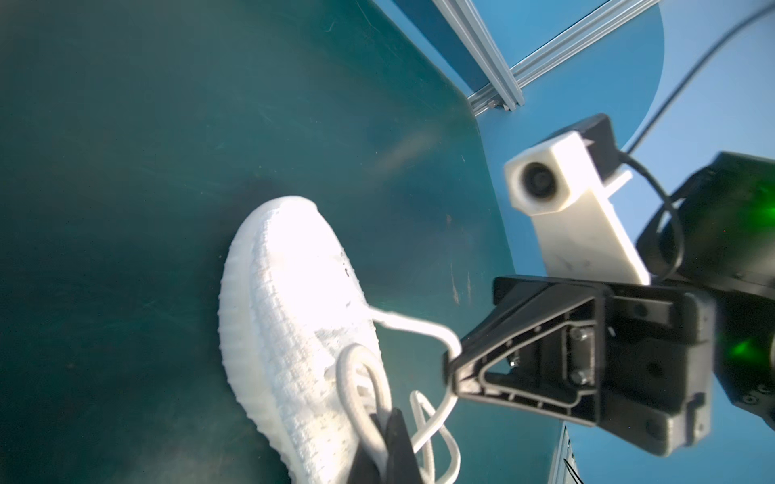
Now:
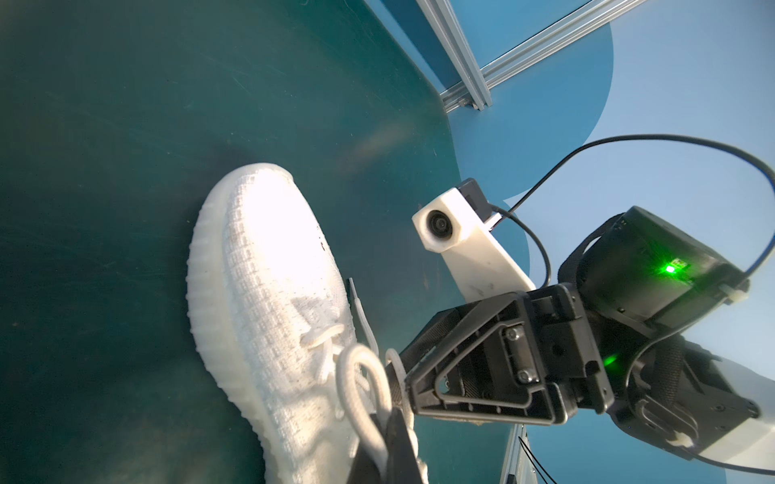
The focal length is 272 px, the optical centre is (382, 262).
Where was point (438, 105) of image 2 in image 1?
[466, 109]
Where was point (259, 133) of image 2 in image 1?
[285, 162]
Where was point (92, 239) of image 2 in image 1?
[135, 282]
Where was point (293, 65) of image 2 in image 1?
[317, 91]
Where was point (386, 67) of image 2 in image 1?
[410, 79]
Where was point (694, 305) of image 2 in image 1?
moved
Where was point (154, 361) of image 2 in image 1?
[190, 393]
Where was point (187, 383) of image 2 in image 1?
[219, 414]
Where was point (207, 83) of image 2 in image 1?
[237, 122]
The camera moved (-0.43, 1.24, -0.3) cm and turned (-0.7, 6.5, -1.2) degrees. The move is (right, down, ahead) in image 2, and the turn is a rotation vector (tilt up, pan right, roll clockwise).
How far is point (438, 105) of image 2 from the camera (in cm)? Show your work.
Same point in image 1: (466, 109)
Lens distortion: small, but non-square pixels can throw off triangulation
Estimated depth ≈ 56.9 cm
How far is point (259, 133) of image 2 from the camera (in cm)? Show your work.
Same point in image 1: (285, 162)
Lens distortion: small, but non-square pixels can throw off triangulation
Estimated depth ≈ 17.8 cm
